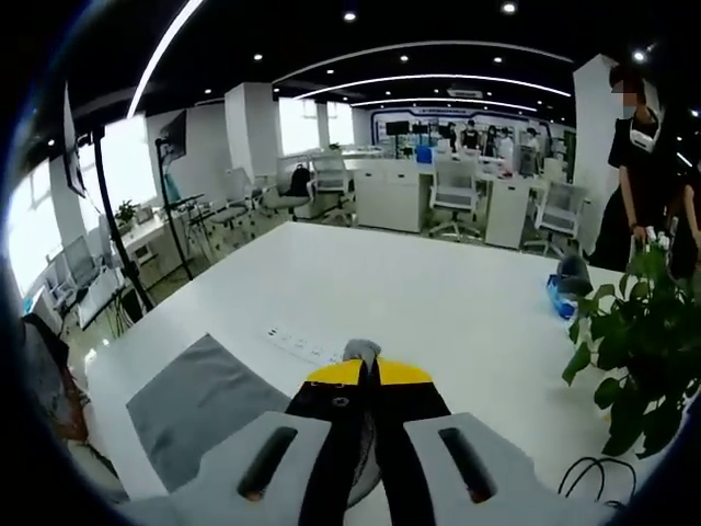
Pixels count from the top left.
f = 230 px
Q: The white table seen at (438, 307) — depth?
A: Around 533 mm
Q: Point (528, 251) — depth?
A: Around 2126 mm
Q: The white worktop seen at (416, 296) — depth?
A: Around 577 mm
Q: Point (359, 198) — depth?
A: Around 2759 mm
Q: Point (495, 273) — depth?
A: Around 628 mm
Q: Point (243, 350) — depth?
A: Around 440 mm
